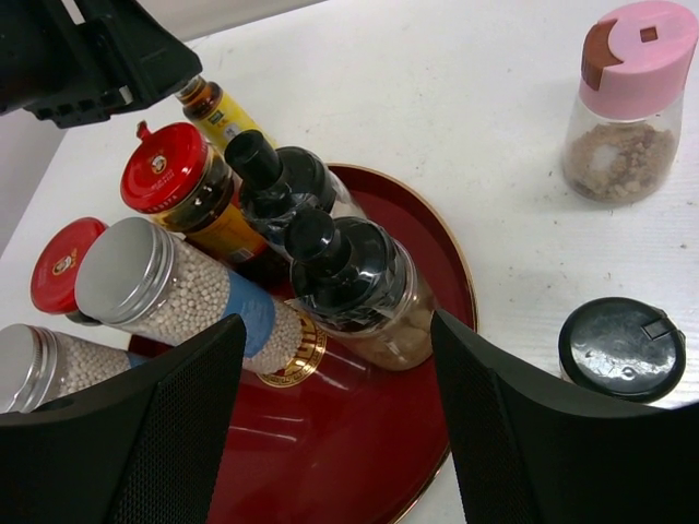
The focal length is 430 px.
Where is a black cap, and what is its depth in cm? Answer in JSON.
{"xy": [251, 155], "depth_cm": 22.2}
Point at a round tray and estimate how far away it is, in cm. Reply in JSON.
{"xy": [339, 441], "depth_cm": 29.2}
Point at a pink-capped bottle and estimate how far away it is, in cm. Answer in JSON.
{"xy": [623, 139], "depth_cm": 23.4}
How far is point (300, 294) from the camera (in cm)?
21.6
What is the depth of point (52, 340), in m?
0.23
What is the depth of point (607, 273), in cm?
26.7
